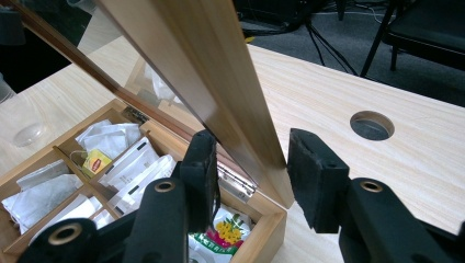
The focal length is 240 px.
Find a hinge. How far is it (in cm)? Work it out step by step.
Position in the image: (233, 183)
Endpoints: (227, 190), (237, 175)
Apparent size = sqrt((237 - 227)^2 + (190 - 175)^2) = 18 px
True size ≈ 1.4 cm
Distance = focal length * true size / apparent size = 240 * 1.4 / 18 = 18.7 cm
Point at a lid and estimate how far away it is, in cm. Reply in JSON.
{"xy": [189, 44], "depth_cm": 4.6}
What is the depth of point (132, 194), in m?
0.204
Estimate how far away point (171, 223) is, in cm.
5.5
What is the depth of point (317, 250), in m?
0.216
